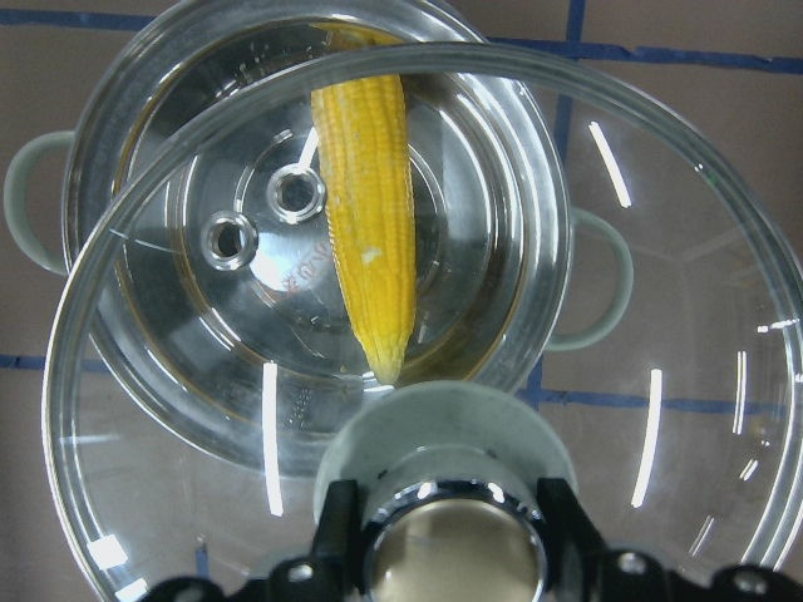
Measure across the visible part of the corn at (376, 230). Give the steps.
Real span ≈ 4.6 cm
Edge pixels: (331, 235), (414, 226)
Apparent span = √((414 − 331)² + (235 − 226)²) = 83 px
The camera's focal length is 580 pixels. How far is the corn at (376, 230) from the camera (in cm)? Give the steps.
Distance = focal length × real span / apparent span = 580 × 4.6 / 83 = 32.1 cm
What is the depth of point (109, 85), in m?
0.26
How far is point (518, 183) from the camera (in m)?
0.28
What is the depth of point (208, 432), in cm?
28.5
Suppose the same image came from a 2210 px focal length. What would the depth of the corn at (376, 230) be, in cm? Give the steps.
Distance = focal length × real span / apparent span = 2210 × 4.6 / 83 = 122.5 cm
